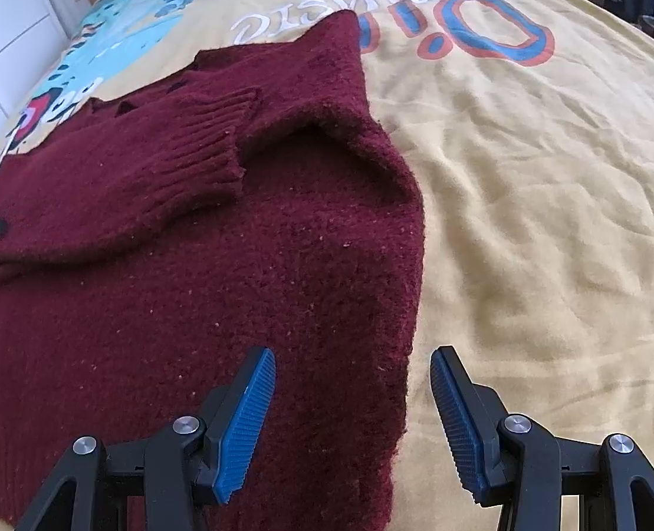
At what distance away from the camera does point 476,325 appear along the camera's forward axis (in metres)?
0.154

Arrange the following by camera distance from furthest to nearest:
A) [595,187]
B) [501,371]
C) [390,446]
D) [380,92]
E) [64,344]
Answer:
1. [380,92]
2. [64,344]
3. [595,187]
4. [501,371]
5. [390,446]

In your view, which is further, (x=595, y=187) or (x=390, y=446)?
(x=595, y=187)

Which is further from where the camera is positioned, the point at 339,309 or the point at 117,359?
the point at 117,359

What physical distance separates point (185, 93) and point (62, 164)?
14.8 centimetres

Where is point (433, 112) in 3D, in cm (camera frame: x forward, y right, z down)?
(22.6, 7.1, -10.4)

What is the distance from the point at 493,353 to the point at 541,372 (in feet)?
0.080

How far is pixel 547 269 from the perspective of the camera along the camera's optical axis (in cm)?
15.5

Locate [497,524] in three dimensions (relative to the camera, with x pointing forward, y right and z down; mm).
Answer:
(109, 67, 107)

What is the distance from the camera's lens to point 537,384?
133 mm

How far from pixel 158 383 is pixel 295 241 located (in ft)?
0.334

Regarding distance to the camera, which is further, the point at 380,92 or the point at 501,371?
the point at 380,92

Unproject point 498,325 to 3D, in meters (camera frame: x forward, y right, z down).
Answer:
(0.151, 0.077, 0.028)

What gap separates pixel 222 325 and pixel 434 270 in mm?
106

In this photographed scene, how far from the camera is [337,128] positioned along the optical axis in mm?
200

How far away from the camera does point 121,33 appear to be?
67.4cm

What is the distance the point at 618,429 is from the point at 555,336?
0.186ft

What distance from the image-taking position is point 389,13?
1.118ft

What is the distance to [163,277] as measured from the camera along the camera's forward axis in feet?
0.640

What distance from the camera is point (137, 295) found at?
0.636 ft

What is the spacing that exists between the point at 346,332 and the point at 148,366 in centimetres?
10.8

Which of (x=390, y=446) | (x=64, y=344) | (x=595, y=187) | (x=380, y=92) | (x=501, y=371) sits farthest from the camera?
(x=380, y=92)

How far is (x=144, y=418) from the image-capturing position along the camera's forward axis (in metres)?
0.157
